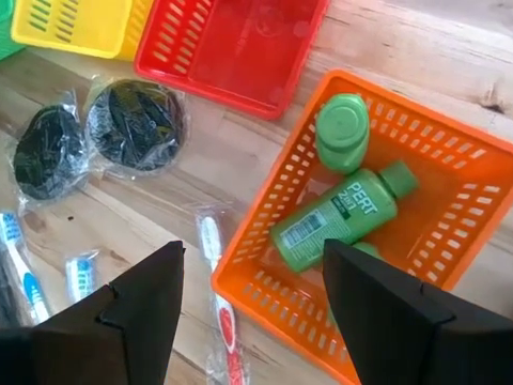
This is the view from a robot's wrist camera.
If this photo were mirrored left to right, would the part of the orange basket @ (473, 170) end up on the right half?
=> no
Suppose two grippers wait at opposite side edges of the image. Which one, right or left, has the longer reach to the orange basket @ (473, 170)?
=> left
